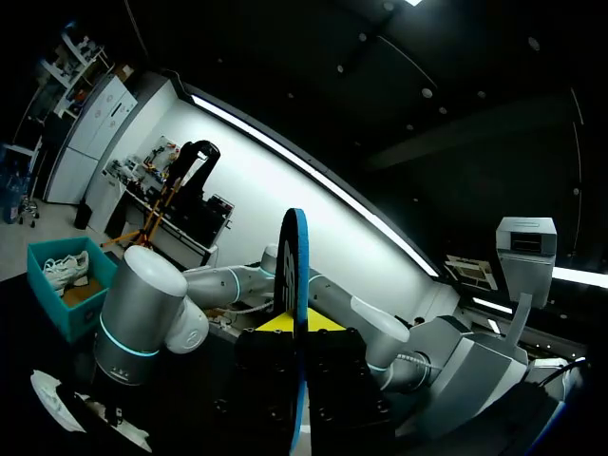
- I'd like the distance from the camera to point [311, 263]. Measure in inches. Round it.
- around 131 inches
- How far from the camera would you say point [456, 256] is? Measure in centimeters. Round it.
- around 289 centimeters
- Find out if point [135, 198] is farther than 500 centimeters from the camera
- no
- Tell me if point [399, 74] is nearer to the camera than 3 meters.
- yes
